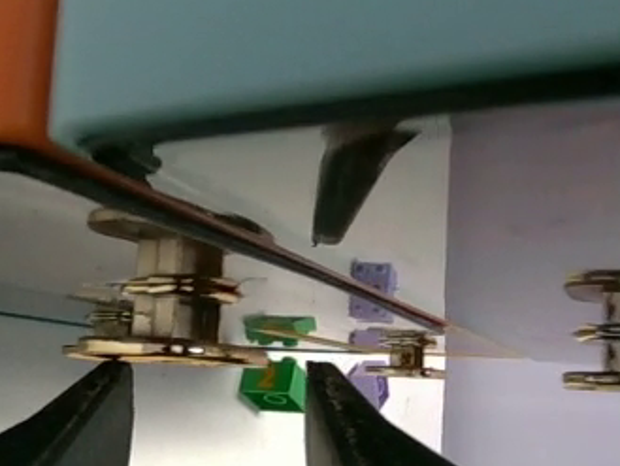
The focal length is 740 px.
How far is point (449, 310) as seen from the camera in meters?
0.165

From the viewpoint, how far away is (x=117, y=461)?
0.124 m

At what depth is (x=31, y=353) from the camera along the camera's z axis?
26.5 cm

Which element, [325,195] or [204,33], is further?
[325,195]

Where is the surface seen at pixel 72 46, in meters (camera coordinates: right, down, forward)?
(-0.018, -0.014, 0.054)

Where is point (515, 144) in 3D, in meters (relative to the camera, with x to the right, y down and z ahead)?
(0.015, -0.006, 0.056)

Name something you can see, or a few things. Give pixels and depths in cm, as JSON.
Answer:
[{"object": "cream knob", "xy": [159, 304], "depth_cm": 12.2}]

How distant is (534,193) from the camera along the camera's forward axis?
0.069m

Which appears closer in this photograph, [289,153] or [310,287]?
[289,153]

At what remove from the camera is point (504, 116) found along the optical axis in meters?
0.050

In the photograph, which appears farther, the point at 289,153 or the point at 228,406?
the point at 228,406

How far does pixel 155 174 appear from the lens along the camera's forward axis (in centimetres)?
6.4

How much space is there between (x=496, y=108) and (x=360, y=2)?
0.011m

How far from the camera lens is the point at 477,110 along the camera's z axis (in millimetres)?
49

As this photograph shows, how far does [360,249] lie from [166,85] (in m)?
0.052

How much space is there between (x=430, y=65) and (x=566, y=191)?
2.9 cm

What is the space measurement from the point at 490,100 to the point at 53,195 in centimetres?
4.3

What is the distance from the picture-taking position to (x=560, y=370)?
91.9 centimetres
